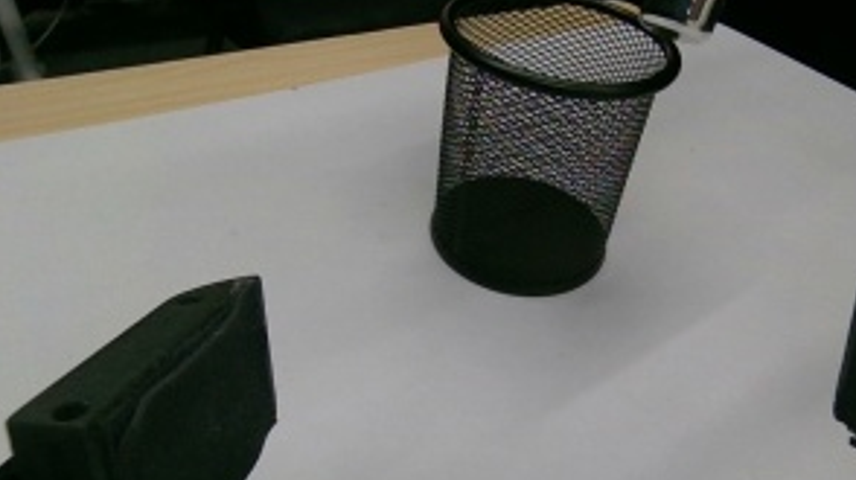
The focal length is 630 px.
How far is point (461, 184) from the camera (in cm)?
25.1
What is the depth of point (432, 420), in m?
0.223
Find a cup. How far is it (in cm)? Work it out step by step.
Location: (540, 144)
Edge pixels: (441, 137), (636, 146)
Apparent size = √((636 − 441)² + (146 − 137)²) = 195 px
Real size ≈ 7.5 cm
Depth = focal length × real size / apparent size = 630 × 7.5 / 195 = 24.2 cm
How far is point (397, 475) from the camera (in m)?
0.206
